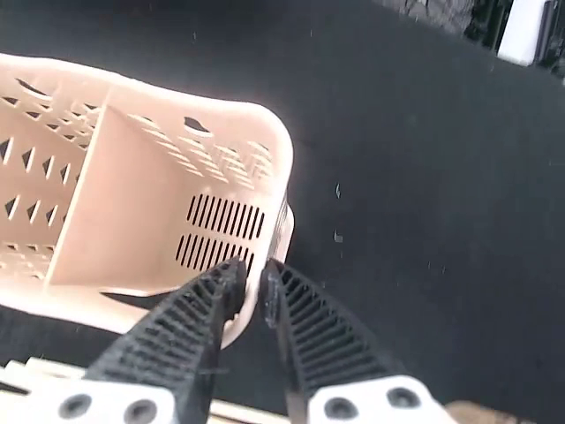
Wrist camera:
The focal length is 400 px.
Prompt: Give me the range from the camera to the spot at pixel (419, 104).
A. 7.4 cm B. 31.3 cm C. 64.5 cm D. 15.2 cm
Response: B.

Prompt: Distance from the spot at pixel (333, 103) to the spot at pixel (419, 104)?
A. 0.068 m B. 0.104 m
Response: A.

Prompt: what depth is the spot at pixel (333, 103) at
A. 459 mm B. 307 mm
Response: B.

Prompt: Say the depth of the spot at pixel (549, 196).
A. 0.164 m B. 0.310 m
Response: B.

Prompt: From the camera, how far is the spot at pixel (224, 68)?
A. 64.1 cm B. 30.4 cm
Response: B.

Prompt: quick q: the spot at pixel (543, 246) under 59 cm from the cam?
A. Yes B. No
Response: A.

